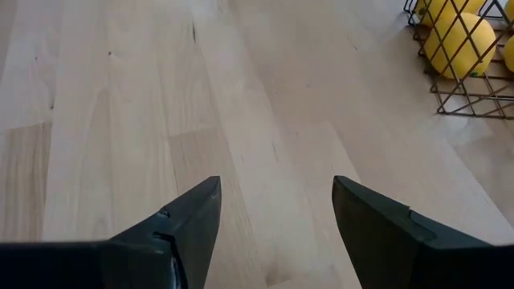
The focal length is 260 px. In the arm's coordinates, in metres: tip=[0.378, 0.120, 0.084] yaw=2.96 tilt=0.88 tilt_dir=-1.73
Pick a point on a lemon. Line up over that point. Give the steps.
Lemon: at (483, 36)
Where the gripper would land: (276, 231)
Offset right in the image ≈ 0.184 m
Offset up in the image ≈ 0.157 m
Image right, in the arm's axes = (cos(yaw), sin(yaw)) = (cos(2.96), sin(2.96)) = (-0.984, 0.181)
Image up, in the arm's axes = (-sin(yaw), cos(yaw)) = (-0.181, -0.984)
Move = offset right * image right + offset up * image up = 0.184 * (-0.984, 0.181) + 0.157 * (-0.181, -0.984) = (-0.209, -0.121) m
Target = tip + move = (0.378, 0.120) + (-0.209, -0.121) = (0.169, -0.001) m
Length of the move = sqrt((-0.209)^2 + (-0.121)^2) = 0.241 m
Already lined up (within 0.02 m)? 0.241 >= 0.02, so no
